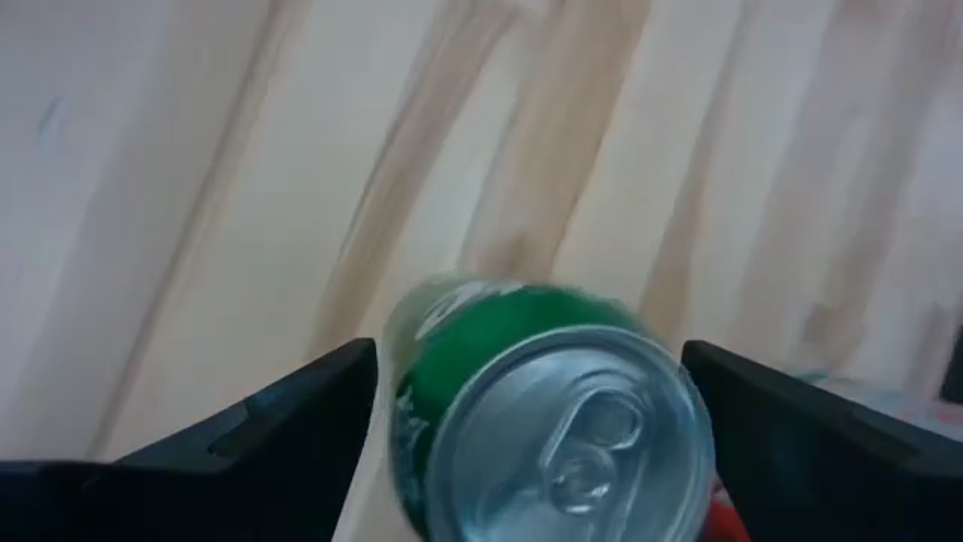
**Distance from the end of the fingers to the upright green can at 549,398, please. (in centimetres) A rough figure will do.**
Around 3 cm to the upright green can at 549,398.

